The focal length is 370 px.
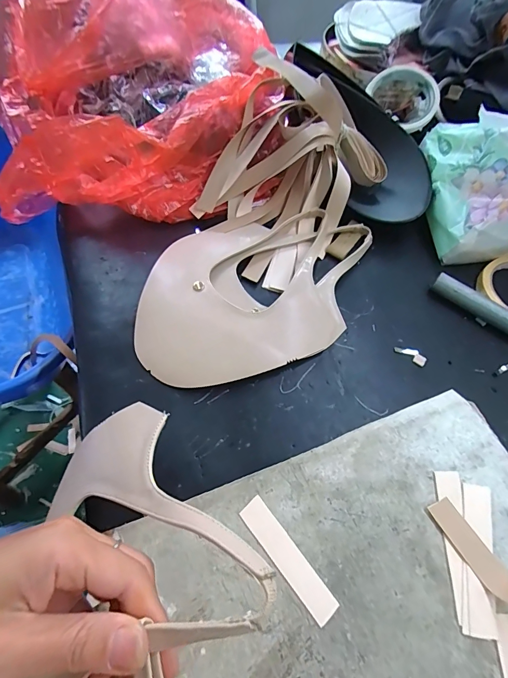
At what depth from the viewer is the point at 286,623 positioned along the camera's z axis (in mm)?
222

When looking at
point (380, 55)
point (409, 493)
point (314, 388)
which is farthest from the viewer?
point (380, 55)

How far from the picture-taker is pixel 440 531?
0.255m

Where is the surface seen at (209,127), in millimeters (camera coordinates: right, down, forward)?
(-47, -224, 397)

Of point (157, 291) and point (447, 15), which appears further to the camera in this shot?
point (447, 15)

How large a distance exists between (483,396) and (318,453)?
17.7 cm

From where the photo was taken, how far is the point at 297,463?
269mm

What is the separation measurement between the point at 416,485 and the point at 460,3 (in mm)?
642

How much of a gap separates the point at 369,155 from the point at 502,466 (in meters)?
0.342

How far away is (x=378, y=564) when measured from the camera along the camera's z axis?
0.793ft

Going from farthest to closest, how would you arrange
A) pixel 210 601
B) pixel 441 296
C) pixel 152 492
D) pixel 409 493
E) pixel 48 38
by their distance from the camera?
pixel 48 38 > pixel 441 296 > pixel 409 493 > pixel 210 601 > pixel 152 492

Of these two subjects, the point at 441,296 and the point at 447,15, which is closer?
the point at 441,296

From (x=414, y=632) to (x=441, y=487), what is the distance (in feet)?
0.295

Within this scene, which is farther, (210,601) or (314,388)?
(314,388)

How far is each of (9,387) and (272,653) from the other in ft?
1.111

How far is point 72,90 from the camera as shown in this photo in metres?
0.465

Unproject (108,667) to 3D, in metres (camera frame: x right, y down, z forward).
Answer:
(-0.057, 0.130, 0.148)

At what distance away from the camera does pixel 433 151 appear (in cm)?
42.0

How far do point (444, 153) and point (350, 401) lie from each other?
0.298 m

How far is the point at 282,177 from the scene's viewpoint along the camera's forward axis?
0.426 meters

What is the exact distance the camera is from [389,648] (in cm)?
22.0

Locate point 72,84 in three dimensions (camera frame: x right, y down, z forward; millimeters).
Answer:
(-221, -309, 455)

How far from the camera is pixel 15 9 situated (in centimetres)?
45.8
